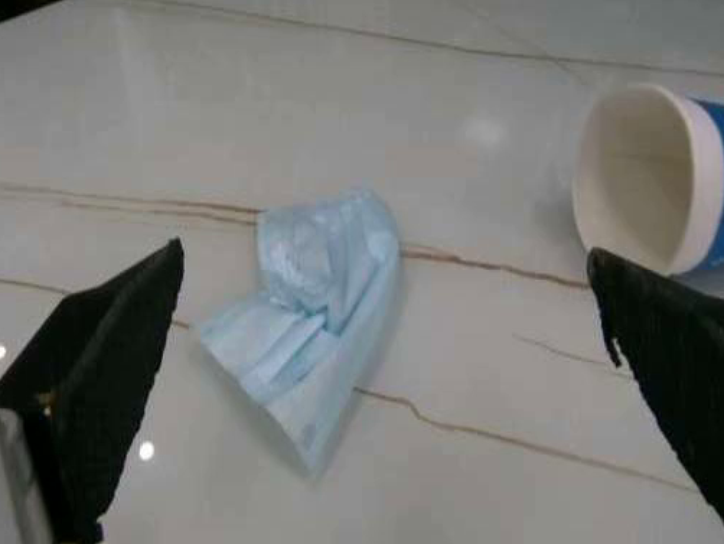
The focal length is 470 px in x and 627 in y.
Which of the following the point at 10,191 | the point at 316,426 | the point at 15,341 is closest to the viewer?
the point at 316,426

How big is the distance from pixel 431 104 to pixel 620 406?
0.27 m

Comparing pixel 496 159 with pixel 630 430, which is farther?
pixel 496 159

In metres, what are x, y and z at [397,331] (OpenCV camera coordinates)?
(0.019, 0.024, 0.261)

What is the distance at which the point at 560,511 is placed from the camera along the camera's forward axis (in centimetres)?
20.1

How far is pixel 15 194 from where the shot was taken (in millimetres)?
342

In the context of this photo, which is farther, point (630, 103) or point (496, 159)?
point (496, 159)

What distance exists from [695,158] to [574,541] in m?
0.15

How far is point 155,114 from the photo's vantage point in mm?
421

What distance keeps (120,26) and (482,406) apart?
22.79 inches

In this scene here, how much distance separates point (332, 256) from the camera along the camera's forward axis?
0.918ft

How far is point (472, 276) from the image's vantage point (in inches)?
11.35

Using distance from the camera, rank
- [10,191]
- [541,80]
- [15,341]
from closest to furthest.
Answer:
[15,341]
[10,191]
[541,80]

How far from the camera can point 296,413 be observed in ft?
0.71

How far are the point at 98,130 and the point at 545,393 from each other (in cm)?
39.3

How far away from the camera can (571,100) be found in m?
0.43

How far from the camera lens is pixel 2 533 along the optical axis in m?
0.06

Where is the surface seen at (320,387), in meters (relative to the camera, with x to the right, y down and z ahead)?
(-0.020, 0.041, 0.226)

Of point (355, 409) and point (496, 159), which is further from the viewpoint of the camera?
point (496, 159)

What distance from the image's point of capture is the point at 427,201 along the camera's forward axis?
337mm

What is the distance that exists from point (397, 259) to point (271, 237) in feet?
0.26

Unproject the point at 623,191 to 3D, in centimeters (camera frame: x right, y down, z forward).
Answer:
(15.7, -3.7, 28.8)

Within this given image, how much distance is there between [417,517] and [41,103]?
46.5cm
